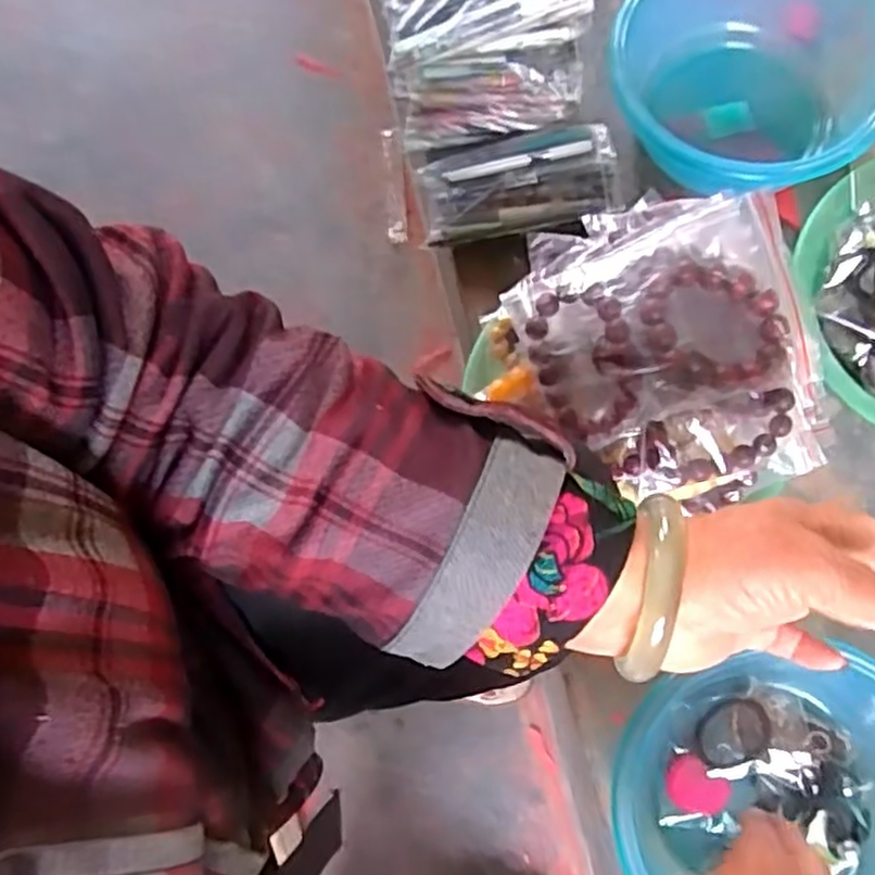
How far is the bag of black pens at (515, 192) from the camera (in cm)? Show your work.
Endpoints: (420, 205), (616, 163)
Actual span ~ 16.8 cm
Span in the image = sqrt((616 - 420)**2 + (205 - 163)**2) = 200 px
Focal length ~ 770 px
Distance = focal length * actual span / span in the image = 770 * 16.8 / 200 = 64.7 cm
